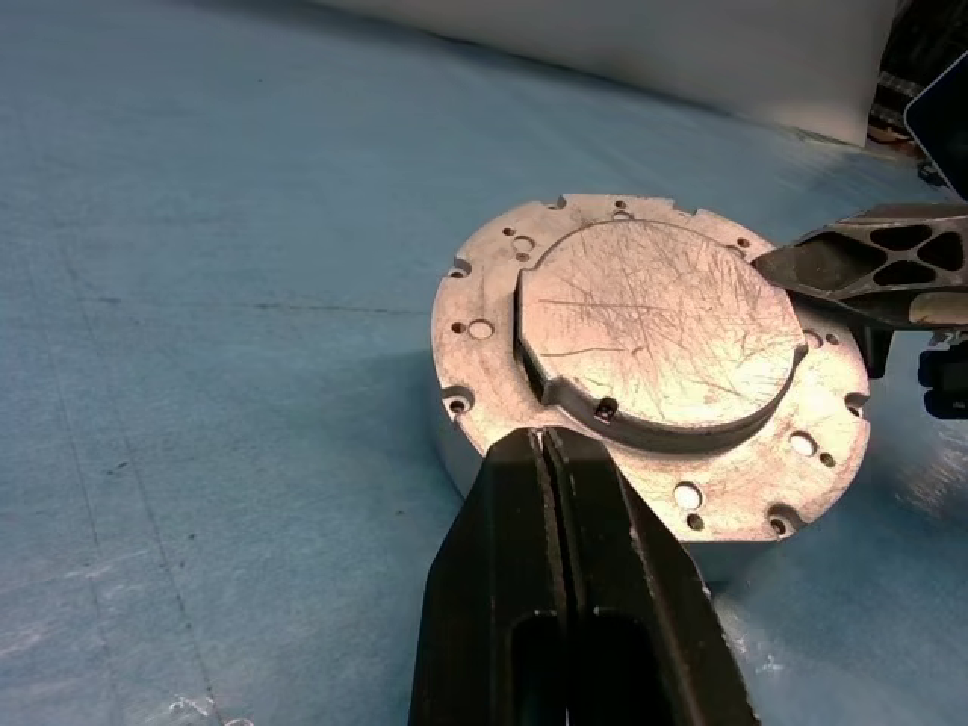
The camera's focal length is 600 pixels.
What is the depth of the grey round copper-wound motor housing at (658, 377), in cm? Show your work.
Real size ≈ 9.4 cm
Edges: (436, 299), (864, 450)
Apparent size = √((864 − 436)² + (450 − 299)²) = 454 px
Depth = focal length × real size ÷ apparent size = 600 × 9.4 ÷ 454 = 12.4 cm
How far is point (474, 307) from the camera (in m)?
0.131
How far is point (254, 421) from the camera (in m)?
0.134
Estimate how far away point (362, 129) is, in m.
0.289
